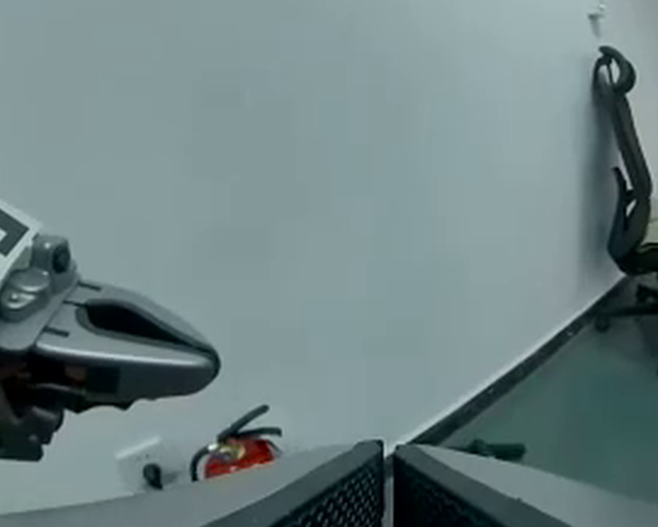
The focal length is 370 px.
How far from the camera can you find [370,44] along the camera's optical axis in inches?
26.62

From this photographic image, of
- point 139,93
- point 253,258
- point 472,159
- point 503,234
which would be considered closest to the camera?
point 139,93

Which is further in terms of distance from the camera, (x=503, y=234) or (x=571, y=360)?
(x=571, y=360)

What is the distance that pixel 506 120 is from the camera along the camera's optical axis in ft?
2.912

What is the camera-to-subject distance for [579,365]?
1.156 metres

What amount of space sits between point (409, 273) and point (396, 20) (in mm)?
566

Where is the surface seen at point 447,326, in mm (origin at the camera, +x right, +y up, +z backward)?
(315, -171, -933)

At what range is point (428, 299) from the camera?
0.879 metres

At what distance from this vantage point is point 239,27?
1.861ft

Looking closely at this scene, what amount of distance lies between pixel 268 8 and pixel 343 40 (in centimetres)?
15.6

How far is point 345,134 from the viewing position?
0.696m

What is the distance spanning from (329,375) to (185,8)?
2.454 feet

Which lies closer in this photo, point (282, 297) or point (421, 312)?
point (282, 297)

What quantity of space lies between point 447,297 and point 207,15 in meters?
0.807

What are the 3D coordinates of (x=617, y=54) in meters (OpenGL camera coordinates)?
(1.005, 0.765, -0.952)

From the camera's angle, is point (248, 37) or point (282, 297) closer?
point (248, 37)

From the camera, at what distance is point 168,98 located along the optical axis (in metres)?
0.548

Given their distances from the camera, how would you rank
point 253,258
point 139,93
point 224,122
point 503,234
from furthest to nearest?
point 503,234, point 253,258, point 224,122, point 139,93

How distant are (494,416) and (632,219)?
83.0 cm

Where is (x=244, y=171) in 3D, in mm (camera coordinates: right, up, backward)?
(-149, 159, -627)

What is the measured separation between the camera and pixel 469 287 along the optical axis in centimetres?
94.2

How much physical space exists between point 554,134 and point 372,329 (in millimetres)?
868

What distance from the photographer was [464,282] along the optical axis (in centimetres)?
93.0
